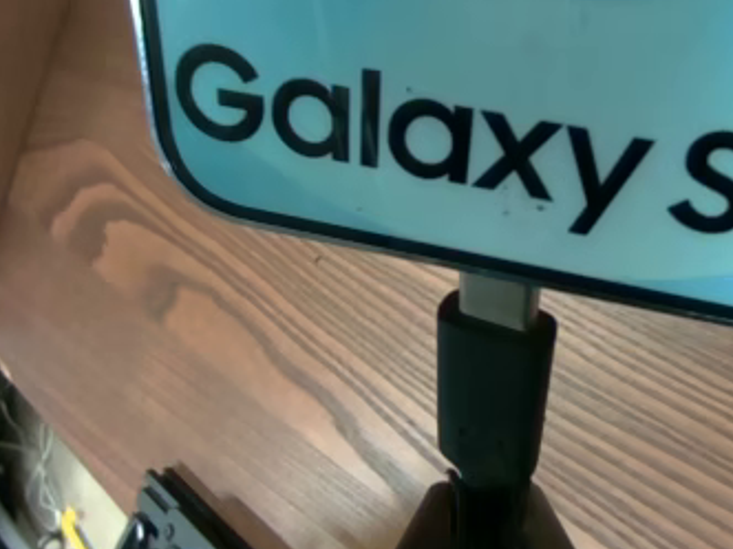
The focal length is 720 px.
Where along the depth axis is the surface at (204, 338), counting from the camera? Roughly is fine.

Close to 55cm.

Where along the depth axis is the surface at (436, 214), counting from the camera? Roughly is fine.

Close to 6cm.

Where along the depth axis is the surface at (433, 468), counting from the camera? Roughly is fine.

Close to 39cm.

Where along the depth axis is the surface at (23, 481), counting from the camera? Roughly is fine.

Close to 257cm.

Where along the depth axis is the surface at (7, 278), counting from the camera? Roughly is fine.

Close to 78cm.

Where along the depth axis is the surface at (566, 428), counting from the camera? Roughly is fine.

Close to 34cm.

